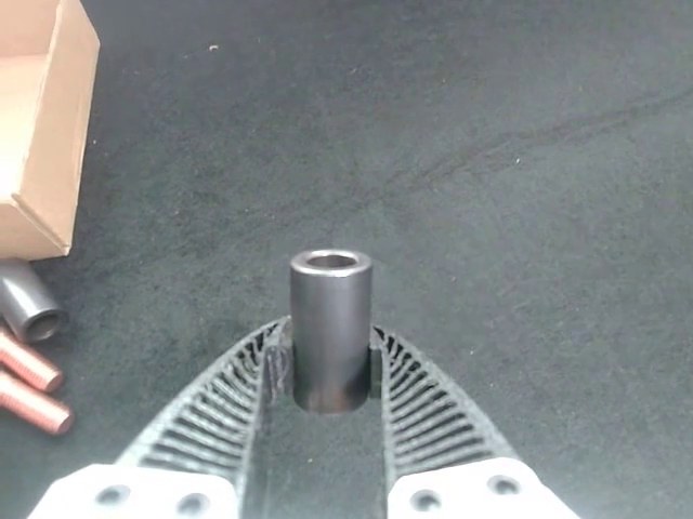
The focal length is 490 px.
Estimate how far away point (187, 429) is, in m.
0.09
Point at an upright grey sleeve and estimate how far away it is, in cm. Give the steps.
Location: (330, 323)
Endpoints: (331, 249), (331, 413)
Apparent size = 413 − 249 = 164 px
True size ≈ 3.9 cm
Distance from the camera = focal length × true size ÷ apparent size = 490 × 3.9 ÷ 164 = 11.7 cm
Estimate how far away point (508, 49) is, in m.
0.27
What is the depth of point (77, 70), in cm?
24.7
